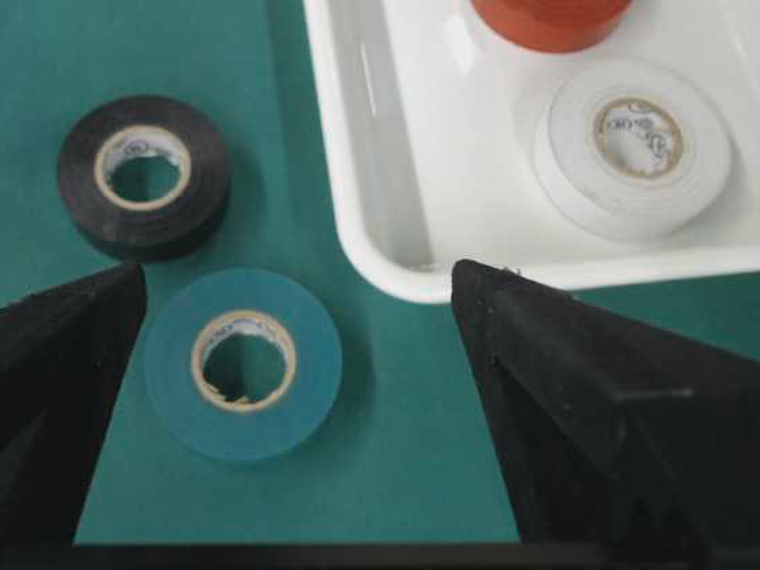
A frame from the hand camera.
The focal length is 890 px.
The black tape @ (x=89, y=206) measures 2.6 inches across.
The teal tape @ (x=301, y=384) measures 2.8 inches across.
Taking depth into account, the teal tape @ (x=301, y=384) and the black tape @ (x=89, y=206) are 4.1 inches apart.
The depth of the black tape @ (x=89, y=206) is 13.1 inches.
